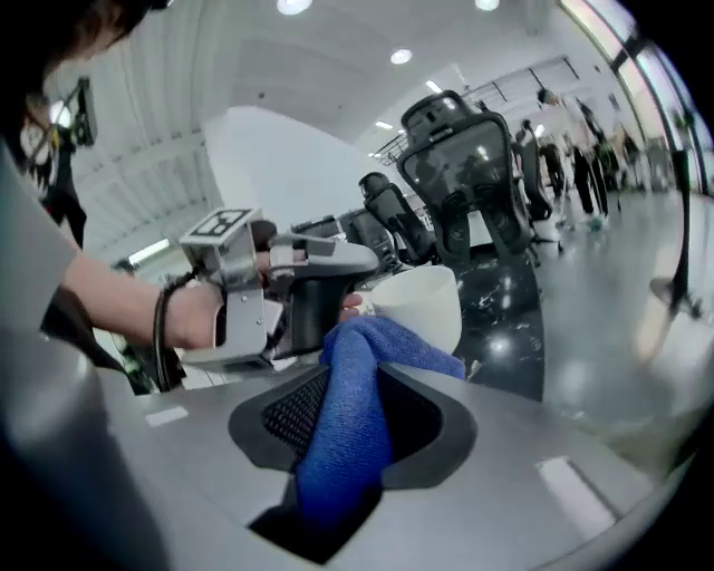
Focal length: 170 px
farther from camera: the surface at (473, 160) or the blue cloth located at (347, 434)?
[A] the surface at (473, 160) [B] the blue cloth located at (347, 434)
A
